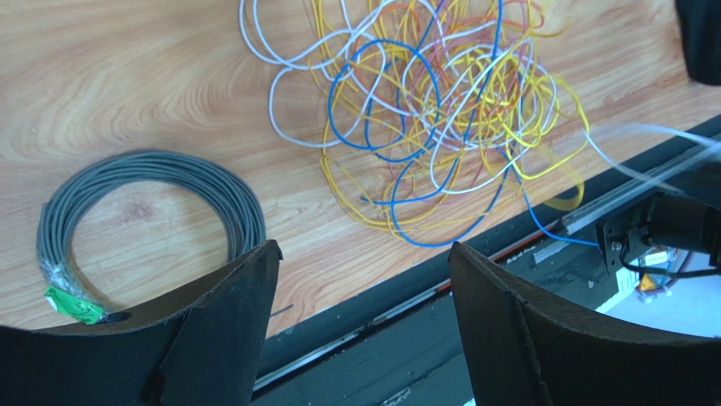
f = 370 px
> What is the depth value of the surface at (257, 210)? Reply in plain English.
Around 24.5 centimetres.
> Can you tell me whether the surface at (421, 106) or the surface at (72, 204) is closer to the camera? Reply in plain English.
The nearer one is the surface at (72, 204).
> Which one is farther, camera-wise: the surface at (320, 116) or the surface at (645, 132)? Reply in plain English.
The surface at (645, 132) is more distant.
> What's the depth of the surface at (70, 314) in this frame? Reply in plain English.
The surface at (70, 314) sits about 20.4 centimetres away.
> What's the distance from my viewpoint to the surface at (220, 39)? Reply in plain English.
About 22.7 centimetres.
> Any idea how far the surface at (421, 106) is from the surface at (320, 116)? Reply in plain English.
About 8.4 centimetres, straight-line.
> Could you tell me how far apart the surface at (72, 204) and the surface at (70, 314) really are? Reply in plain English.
Straight line: 6.3 centimetres.
